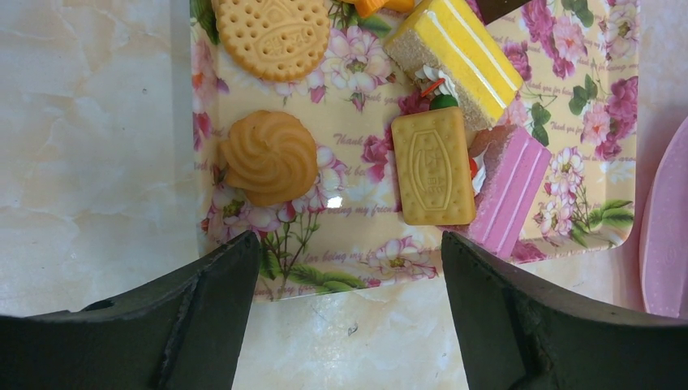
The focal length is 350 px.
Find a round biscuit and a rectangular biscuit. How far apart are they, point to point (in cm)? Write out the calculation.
Round biscuit: pixel (272, 32), depth ≈ 14.7 cm
Rectangular biscuit: pixel (433, 166), depth ≈ 17.0 cm
Difference across the image ≈ 9.1 cm
Depth difference = 17.0 - 14.7 = 2.3 cm
Distance = √(difference across the image² + depth difference²) = √(9.1² + 2.3²) = 9.4 cm
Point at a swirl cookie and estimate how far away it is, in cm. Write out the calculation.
Pixel: (269, 156)
Edge pixels: (225, 175), (314, 139)
Span in the image = √((314 - 225)² + (175 - 139)²) = 96 px
Physical span ≈ 4.1 cm
Distance = focal length × physical span / span in the image = 350 × 4.1 / 96 = 14.9 cm
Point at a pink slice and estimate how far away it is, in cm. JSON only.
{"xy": [511, 191], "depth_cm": 18.1}
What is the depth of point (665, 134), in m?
0.300
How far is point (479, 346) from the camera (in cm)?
10.6
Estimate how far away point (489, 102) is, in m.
0.172
